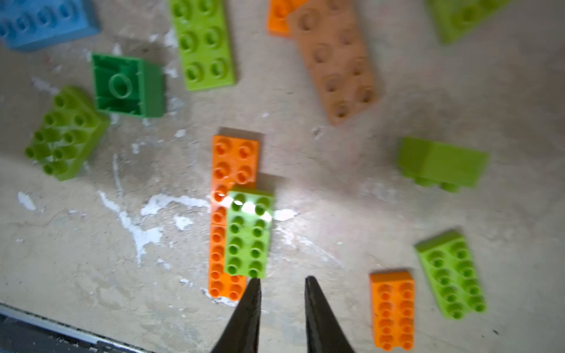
**Based on the image, should the gripper go right or left to line up with the lime green brick at (444, 254)?**
right

**Which lateral side of the orange brick at (391, 286), as seen in the photo, are the fingertips on?**
left

